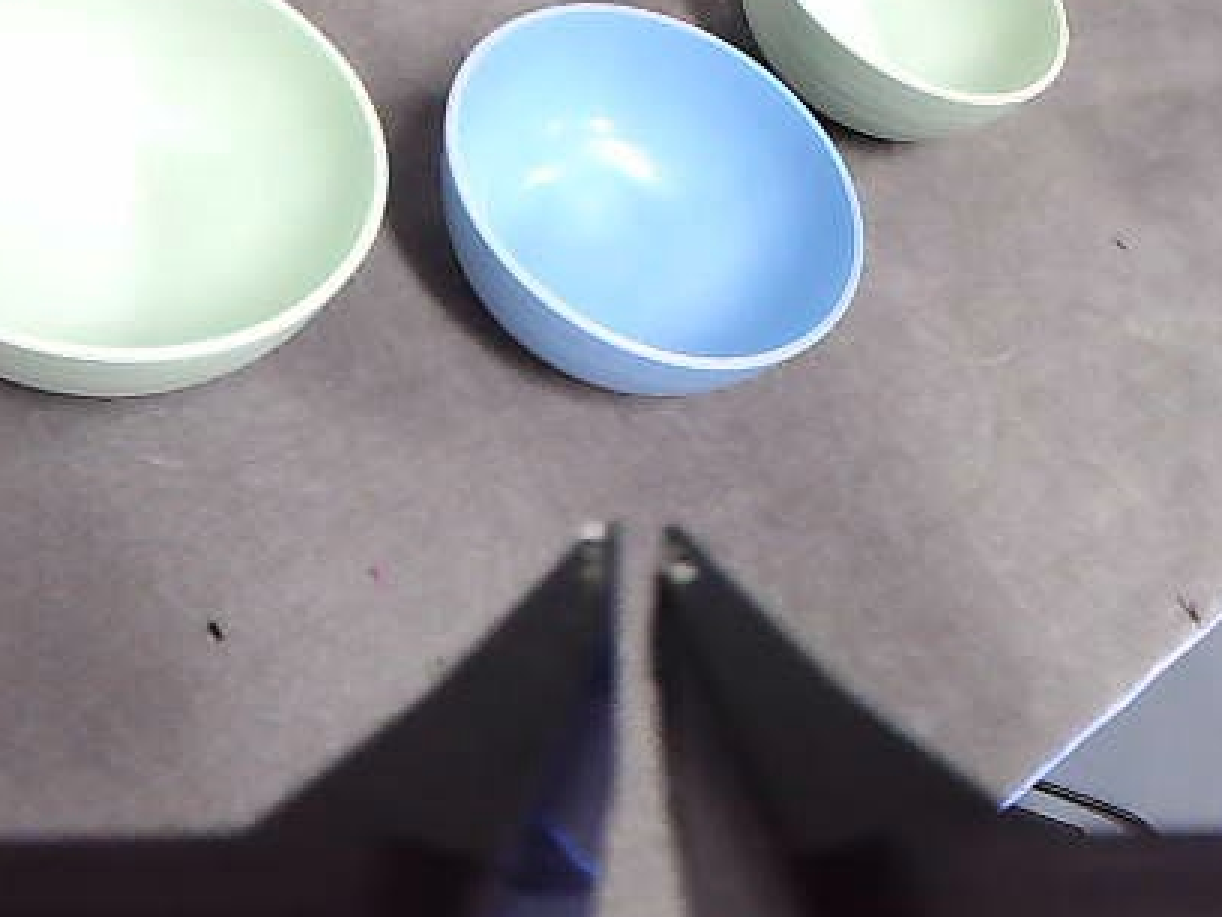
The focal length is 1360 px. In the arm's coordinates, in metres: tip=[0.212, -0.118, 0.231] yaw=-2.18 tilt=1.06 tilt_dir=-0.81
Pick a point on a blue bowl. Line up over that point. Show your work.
Blue bowl: at (651, 205)
Where the gripper would land: below the image
Gap right in the image: about 0.078 m
Gap up in the image: about 0.247 m
Image right, in the arm's axes = (cos(yaw), sin(yaw)) = (cos(-2.18), sin(-2.18)) = (-0.572, -0.820)
Image up, in the arm's axes = (-sin(yaw), cos(yaw)) = (0.820, -0.572)
Move = gap right * image right + gap up * image up = 0.078 * (-0.572, -0.820) + 0.247 * (0.820, -0.572) = (0.158, -0.205) m
Goal = tip + move = (0.212, -0.118) + (0.158, -0.205) = (0.370, -0.323) m
Length of the move = sqrt(0.158^2 + (-0.205)^2) = 0.259 m
Lined up already (within 0.02 m)? 0.259 >= 0.02, so no
